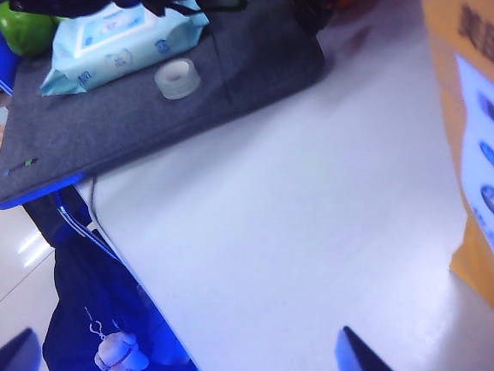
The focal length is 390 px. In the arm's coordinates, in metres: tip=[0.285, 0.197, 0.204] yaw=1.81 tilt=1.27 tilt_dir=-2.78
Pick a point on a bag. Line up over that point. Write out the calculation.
Bag: at (470, 106)
Where the gripper would land: below the image
Gap right in the image ≈ 0.081 m
Gap up in the image ≈ 0.052 m
Image right, in the arm's axes = (cos(yaw), sin(yaw)) = (cos(1.81), sin(1.81)) = (-0.237, 0.972)
Image up, in the arm's axes = (-sin(yaw), cos(yaw)) = (-0.972, -0.237)
Move = gap right × image right + gap up × image up = 0.081 × (-0.237, 0.972) + 0.052 × (-0.972, -0.237) = (-0.070, 0.066) m
New position = tip + move = (0.285, 0.197) + (-0.070, 0.066) = (0.215, 0.263) m
Distance to move = √((-0.070)² + 0.066²) = 0.096 m
Lined up before the move (within 0.02 m)? 0.096 ≥ 0.02, so no
